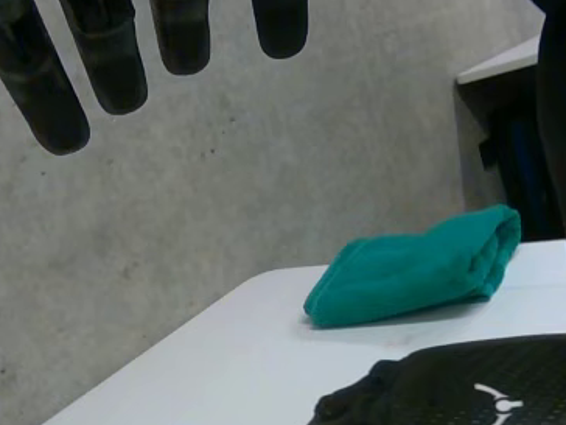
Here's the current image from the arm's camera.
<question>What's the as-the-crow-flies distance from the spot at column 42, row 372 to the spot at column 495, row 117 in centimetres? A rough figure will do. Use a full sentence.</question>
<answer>The distance separating the spot at column 42, row 372 and the spot at column 495, row 117 is roughly 161 cm.</answer>
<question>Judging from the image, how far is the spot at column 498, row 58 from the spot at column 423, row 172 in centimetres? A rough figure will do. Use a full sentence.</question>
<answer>Between the spot at column 498, row 58 and the spot at column 423, row 172, the distance is 58 cm.</answer>
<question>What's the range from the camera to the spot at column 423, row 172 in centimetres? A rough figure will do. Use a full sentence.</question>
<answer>Along the camera's viewing axis, the spot at column 423, row 172 is 152 cm out.</answer>
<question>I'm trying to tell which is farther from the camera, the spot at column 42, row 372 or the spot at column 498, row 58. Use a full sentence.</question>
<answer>Between the spot at column 42, row 372 and the spot at column 498, row 58, the object deeper in the scene is the spot at column 498, row 58.</answer>
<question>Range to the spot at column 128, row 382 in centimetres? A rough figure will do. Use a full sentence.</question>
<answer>The z-distance from the camera to the spot at column 128, row 382 is 72 cm.</answer>
